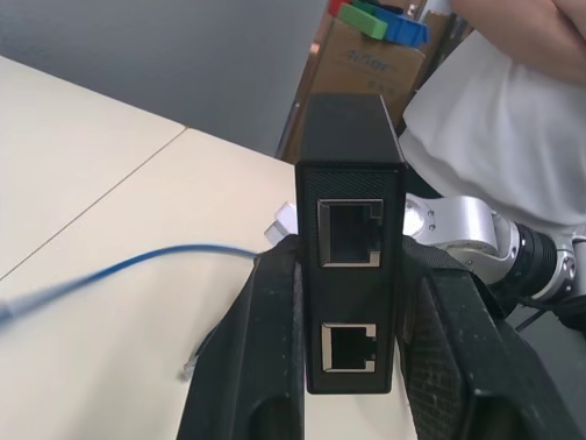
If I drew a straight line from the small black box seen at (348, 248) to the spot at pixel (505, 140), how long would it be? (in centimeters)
about 68 centimetres
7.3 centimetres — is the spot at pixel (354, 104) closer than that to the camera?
no
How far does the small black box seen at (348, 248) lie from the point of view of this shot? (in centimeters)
about 8 centimetres
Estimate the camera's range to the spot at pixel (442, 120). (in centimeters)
about 73 centimetres
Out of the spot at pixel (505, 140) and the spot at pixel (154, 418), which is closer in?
the spot at pixel (154, 418)
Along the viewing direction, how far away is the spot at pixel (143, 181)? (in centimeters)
about 50 centimetres
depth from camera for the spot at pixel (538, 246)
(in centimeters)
about 35 centimetres
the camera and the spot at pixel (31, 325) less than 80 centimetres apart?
yes
